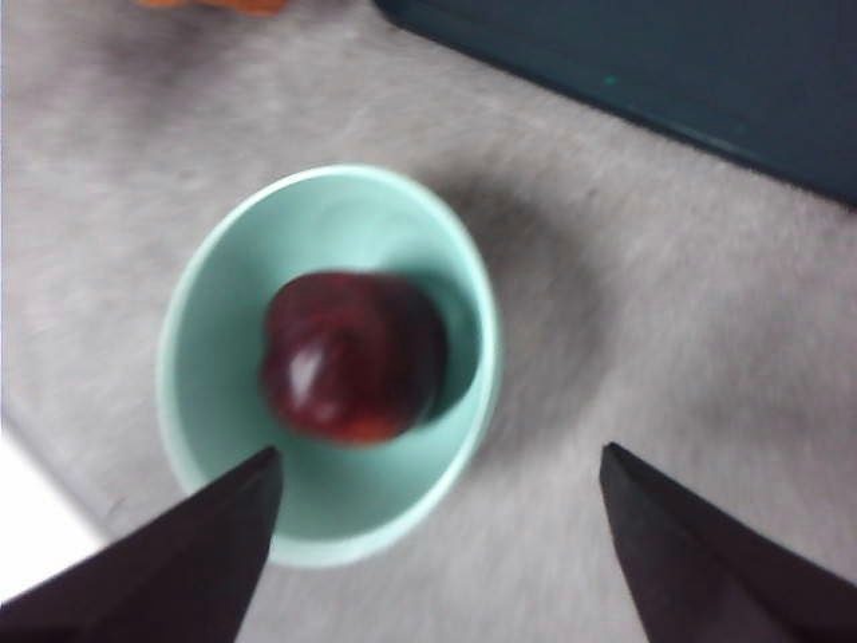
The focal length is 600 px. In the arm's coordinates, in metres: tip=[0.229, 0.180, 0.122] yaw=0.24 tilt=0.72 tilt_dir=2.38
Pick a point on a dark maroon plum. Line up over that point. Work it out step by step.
Dark maroon plum: at (355, 355)
Spot straight below the gripper: (558, 463)
Gap right in the picture ≈ -0.046 m
Gap up in the picture ≈ 0.031 m
Picture right, in the arm's axes = (cos(yaw), sin(yaw)) = (cos(0.24), sin(0.24)) = (0.971, 0.238)
Picture up, in the arm's axes = (-sin(yaw), cos(yaw)) = (-0.238, 0.971)
Move = gap right × picture right + gap up × picture up = -0.046 × (0.971, 0.238) + 0.031 × (-0.238, 0.971) = (-0.052, 0.019) m
Goal = tip + move = (0.229, 0.180) + (-0.052, 0.019) = (0.177, 0.199) m
Length of the move = √((-0.052)² + 0.019²) = 0.055 m
Lined up to begin with (within 0.02 m)? 0.055 ≥ 0.02, so no
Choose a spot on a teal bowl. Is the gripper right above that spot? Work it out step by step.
Teal bowl: at (338, 217)
Spot straight below the gripper: (558, 463)
Gap right in the picture ≈ -0.067 m
Gap up in the picture ≈ 0.085 m
Picture right, in the arm's axes = (cos(yaw), sin(yaw)) = (cos(0.24), sin(0.24)) = (0.971, 0.238)
Picture up, in the arm's axes = (-sin(yaw), cos(yaw)) = (-0.238, 0.971)
Move = gap right × picture right + gap up × picture up = -0.067 × (0.971, 0.238) + 0.085 × (-0.238, 0.971) = (-0.085, 0.067) m
Goal = tip + move = (0.229, 0.180) + (-0.085, 0.067) = (0.144, 0.247) m
Length of the move = √((-0.085)² + 0.067²) = 0.108 m
Lined up (within 0.02 m)? 0.108 ≥ 0.02, so no
